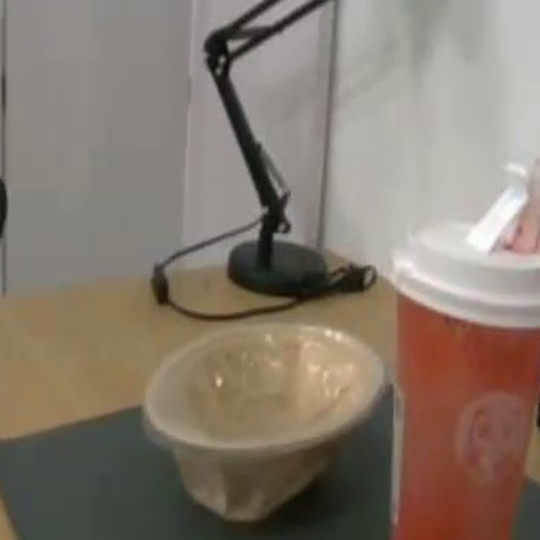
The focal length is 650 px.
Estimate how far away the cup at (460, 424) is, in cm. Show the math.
True size ≈ 7.0 cm
Endpoints: (395, 424), (534, 426)
Size in the image = √((534 - 395)² + (426 - 424)²) = 139 px
Distance = focal length × true size / size in the image = 650 × 7.0 / 139 = 32.7 cm
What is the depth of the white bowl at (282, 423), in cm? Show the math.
True size ≈ 13.7 cm
Endpoints: (217, 331), (318, 474)
Size in the image = √((318 - 217)² + (474 - 331)²) = 175 px
Distance = focal length × true size / size in the image = 650 × 13.7 / 175 = 50.9 cm
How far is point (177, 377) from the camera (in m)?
0.52
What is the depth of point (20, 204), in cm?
120.1
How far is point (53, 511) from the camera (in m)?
0.48
